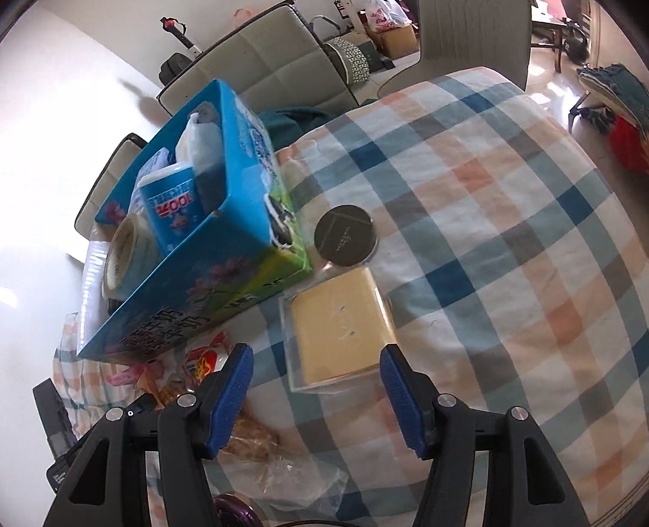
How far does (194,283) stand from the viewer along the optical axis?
177 mm

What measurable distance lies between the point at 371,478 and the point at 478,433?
0.457ft

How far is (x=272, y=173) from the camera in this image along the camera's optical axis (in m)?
0.24

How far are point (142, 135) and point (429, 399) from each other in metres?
1.78

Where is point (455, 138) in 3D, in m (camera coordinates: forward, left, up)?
(0.214, -0.128, 0.124)

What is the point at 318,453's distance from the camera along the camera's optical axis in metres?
0.17

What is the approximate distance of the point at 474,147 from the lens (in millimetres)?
203

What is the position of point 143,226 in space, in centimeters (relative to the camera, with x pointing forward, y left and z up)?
(21.1, 17.5, 3.9)

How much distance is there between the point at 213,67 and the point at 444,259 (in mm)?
618

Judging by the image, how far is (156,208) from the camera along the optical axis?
0.554 feet

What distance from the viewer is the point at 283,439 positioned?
7.31 inches

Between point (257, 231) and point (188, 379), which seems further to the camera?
point (188, 379)

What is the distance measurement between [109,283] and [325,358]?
0.25 metres

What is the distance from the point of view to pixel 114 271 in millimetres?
231

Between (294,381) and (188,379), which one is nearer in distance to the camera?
(294,381)

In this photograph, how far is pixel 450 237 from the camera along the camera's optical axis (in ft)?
0.63

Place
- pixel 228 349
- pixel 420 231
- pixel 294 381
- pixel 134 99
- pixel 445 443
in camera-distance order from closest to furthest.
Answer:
pixel 445 443
pixel 294 381
pixel 420 231
pixel 228 349
pixel 134 99

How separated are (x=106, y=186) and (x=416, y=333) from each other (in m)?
0.83

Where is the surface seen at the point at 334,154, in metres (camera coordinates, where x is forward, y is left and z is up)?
(0.264, -0.011, 0.116)

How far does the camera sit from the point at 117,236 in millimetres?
236

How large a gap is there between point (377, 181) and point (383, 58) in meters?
1.72

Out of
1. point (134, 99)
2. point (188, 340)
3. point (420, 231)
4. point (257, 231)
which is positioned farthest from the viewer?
point (134, 99)

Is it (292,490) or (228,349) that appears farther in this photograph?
(228,349)
